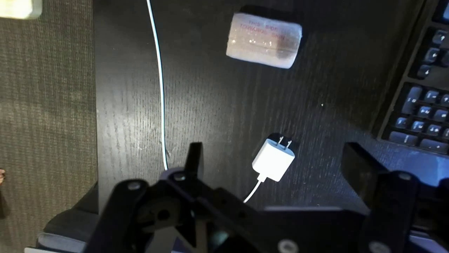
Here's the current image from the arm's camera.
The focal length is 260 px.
Which of the white charger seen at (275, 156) or the plastic-wrapped tan roll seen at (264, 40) would a wiper moving downward from the image's top border reach sooner?
The plastic-wrapped tan roll
Suppose the keyboard seen at (412, 122) gets nudged to the right in the picture; would it end up more centred?
No
Which side edge, right or left, could the keyboard seen at (412, 122) reach only after the longer sideways trip?
Left
